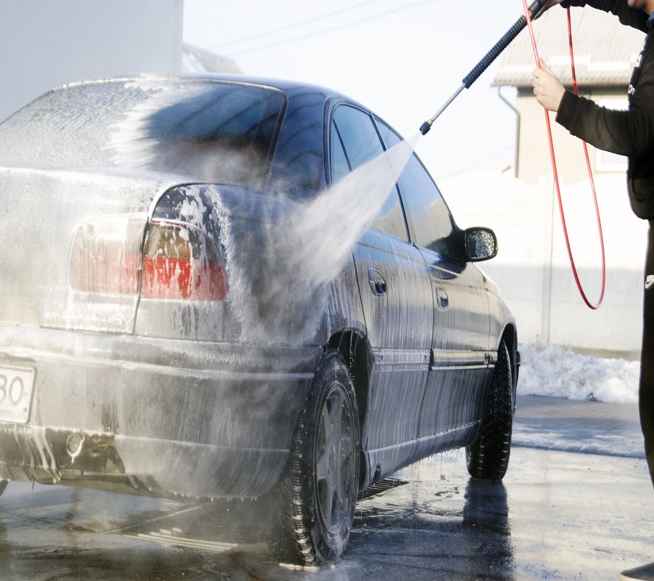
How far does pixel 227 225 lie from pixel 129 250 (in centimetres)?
34

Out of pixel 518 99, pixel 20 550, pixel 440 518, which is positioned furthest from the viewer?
pixel 518 99

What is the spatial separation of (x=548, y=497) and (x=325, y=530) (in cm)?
423

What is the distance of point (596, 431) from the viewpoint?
55.3 feet

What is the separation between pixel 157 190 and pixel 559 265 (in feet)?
82.0

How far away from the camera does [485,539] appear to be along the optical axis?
8.72 meters

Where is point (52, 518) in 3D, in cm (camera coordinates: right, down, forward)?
(-114, 95, 858)

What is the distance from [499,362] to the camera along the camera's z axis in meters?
12.0

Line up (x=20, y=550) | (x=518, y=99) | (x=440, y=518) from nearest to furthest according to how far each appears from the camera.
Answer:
1. (x=20, y=550)
2. (x=440, y=518)
3. (x=518, y=99)

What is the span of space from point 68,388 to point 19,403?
166mm

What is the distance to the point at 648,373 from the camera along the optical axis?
24.4 feet

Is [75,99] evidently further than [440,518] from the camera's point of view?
No

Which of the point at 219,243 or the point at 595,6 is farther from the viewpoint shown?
the point at 595,6

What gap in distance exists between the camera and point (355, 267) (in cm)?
748

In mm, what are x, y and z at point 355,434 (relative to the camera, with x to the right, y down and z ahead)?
(105, 530, 7582)

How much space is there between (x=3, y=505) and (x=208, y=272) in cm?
325

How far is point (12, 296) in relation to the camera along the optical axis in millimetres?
6061

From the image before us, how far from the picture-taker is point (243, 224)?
631 cm

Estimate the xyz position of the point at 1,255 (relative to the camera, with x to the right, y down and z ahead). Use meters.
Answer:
(-0.96, -0.10, 6.08)

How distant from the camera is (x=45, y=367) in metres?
5.86

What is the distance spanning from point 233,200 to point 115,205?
17.2 inches

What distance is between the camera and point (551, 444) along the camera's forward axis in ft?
49.4

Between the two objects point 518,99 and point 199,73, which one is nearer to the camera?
point 199,73
